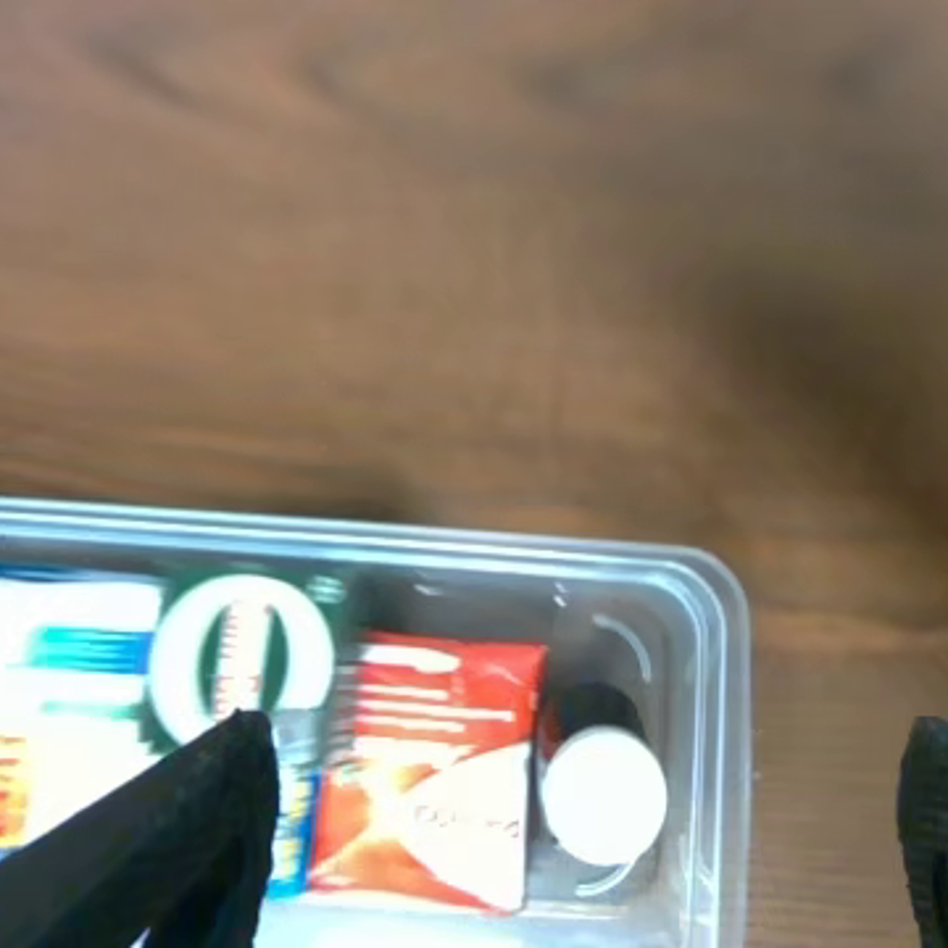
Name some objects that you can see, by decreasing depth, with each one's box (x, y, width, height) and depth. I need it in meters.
- red packet: [311, 632, 234, 279], 0.285 m
- black bottle white cap: [540, 727, 129, 139], 0.212 m

